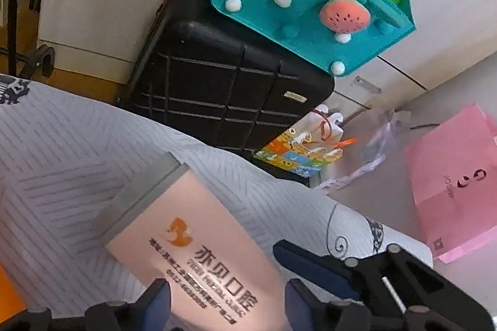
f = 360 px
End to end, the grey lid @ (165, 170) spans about 0.053 meters.
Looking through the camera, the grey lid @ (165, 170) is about 0.170 meters away.
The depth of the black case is 0.628 meters.
